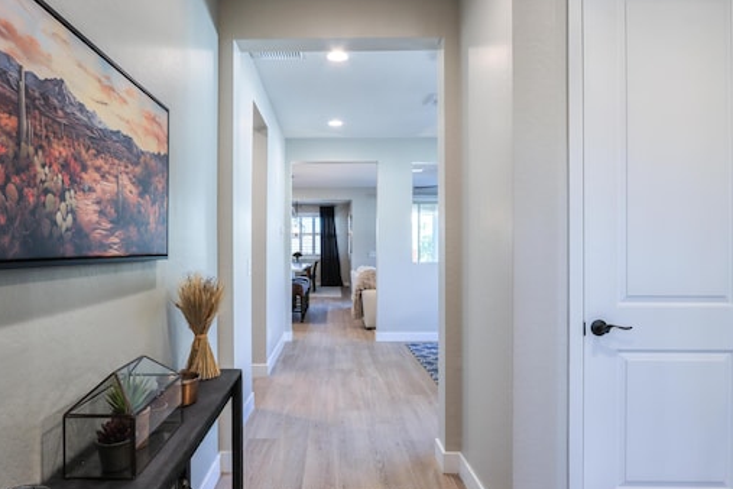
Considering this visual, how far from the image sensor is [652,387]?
6.44ft

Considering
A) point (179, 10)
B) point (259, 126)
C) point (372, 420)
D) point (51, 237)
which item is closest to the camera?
point (51, 237)

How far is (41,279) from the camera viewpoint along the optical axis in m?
0.88

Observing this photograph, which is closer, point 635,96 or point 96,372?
point 96,372

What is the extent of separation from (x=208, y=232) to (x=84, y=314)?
1243 millimetres

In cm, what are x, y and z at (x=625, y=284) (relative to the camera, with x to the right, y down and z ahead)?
(107, 17, 196)

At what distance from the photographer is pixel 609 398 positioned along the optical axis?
1948mm

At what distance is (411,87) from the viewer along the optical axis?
160 inches

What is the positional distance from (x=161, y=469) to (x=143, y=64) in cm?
124

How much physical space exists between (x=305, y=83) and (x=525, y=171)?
2.63 meters

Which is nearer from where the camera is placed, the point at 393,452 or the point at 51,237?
the point at 51,237

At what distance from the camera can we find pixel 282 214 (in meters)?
5.55

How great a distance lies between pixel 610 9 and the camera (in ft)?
6.42

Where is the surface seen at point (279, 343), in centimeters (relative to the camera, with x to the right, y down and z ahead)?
(-105, 118, 520)

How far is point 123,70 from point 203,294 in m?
0.78

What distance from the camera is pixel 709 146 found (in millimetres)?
1981

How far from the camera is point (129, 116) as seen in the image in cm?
126

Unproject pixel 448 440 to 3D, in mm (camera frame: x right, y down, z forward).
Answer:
(457, 1110, 2554)

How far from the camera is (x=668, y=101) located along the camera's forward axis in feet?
6.49

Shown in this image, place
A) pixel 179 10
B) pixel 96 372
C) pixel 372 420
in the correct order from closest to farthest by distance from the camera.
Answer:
pixel 96 372, pixel 179 10, pixel 372 420

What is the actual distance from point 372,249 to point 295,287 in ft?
12.1

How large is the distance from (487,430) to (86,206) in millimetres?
1896

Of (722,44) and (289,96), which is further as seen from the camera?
(289,96)
